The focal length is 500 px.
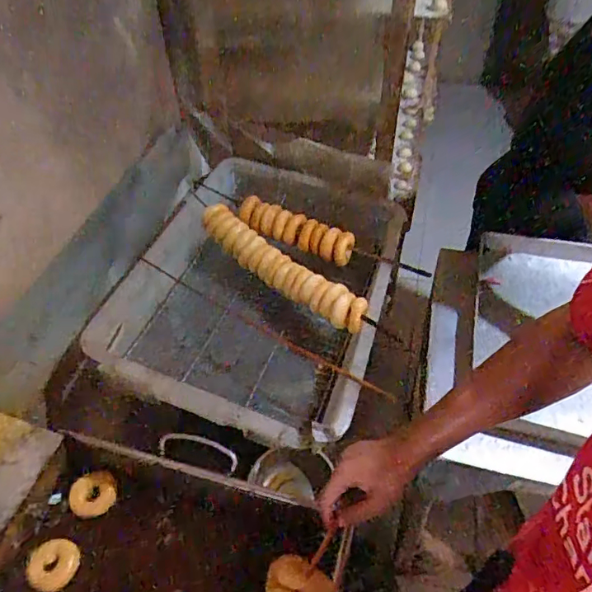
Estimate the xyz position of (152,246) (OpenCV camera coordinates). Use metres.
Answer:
(-0.302, -0.103, 1.058)

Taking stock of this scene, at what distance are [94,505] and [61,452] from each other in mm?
99

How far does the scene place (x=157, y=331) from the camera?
101.1 cm

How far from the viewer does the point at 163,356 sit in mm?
983

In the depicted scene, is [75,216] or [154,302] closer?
[75,216]

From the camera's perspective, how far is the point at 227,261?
1.052 meters

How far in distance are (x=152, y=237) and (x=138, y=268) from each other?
79 mm

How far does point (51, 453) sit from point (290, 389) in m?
0.413

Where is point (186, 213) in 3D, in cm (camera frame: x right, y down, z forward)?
(-22.6, -16.9, 104.1)

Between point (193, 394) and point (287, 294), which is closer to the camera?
point (193, 394)

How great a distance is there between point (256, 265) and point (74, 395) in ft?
1.399

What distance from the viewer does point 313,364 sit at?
3.164ft

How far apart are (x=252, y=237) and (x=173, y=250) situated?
0.575 feet

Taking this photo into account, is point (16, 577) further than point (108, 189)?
No

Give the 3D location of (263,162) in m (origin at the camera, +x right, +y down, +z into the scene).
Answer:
(-0.071, -0.291, 1.094)

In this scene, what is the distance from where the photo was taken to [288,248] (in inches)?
43.00

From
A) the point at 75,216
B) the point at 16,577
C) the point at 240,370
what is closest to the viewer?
the point at 16,577

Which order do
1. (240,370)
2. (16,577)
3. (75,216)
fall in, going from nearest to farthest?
(16,577) < (75,216) < (240,370)

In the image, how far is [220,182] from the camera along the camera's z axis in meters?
1.167

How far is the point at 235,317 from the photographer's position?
101.5 cm

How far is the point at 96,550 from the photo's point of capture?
77.0 cm

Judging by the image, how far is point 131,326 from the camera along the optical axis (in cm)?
100.3

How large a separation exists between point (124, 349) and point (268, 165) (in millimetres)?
499
